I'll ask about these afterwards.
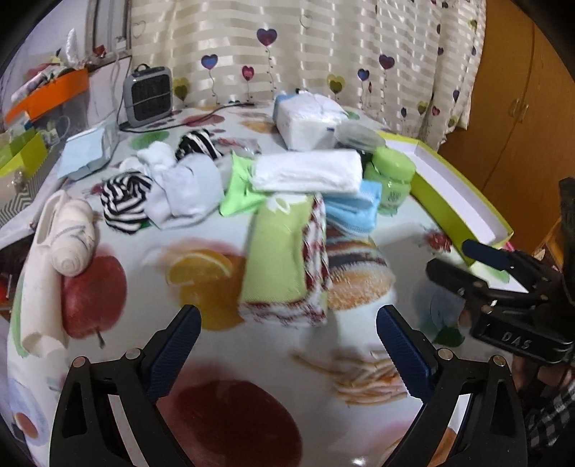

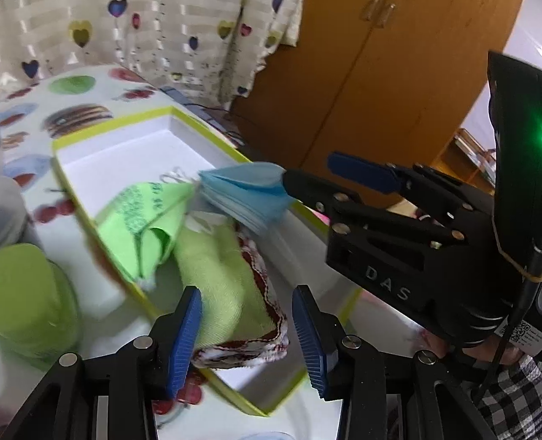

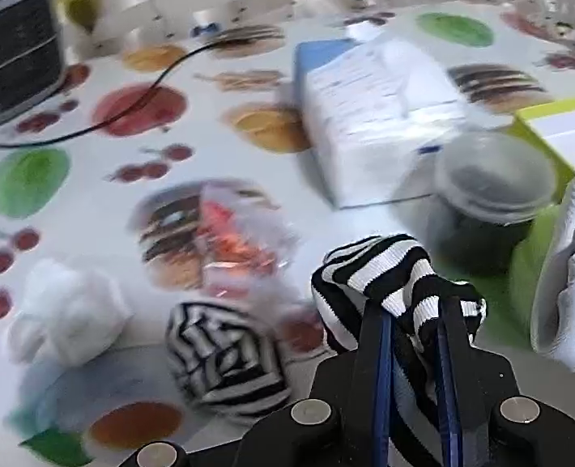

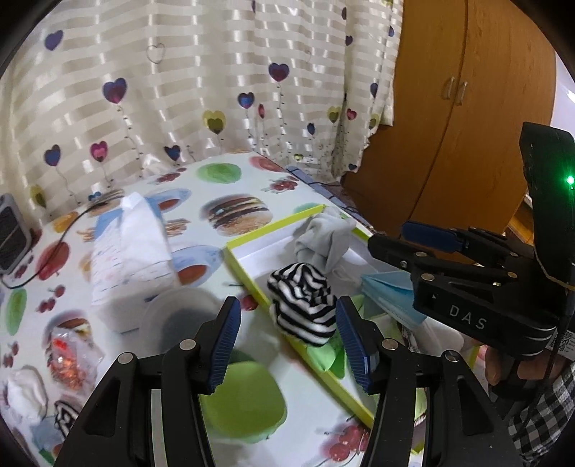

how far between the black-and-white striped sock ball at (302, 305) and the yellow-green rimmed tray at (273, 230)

Approx. 0.127 metres.

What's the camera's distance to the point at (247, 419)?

Approx. 0.096 metres.

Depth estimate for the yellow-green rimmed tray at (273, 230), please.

Approx. 0.268 metres.

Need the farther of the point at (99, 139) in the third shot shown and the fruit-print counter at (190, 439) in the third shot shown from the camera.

The point at (99, 139) in the third shot shown.

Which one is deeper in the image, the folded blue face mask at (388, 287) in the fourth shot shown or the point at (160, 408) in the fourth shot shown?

The folded blue face mask at (388, 287) in the fourth shot shown.

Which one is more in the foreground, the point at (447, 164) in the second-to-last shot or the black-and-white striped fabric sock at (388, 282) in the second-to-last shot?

The black-and-white striped fabric sock at (388, 282) in the second-to-last shot.

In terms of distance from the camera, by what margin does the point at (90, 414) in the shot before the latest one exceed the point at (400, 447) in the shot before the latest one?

Approx. 0.129 metres.

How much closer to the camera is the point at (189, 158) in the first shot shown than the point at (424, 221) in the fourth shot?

0.643 metres.

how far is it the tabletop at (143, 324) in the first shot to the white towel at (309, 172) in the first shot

Approx. 0.177 metres.

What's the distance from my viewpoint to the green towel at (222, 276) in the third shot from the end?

Approx. 0.143 metres.

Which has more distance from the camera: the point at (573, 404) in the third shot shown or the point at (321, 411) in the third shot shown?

The point at (573, 404) in the third shot shown.

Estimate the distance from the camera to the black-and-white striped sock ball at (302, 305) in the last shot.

Approx. 0.161 metres.

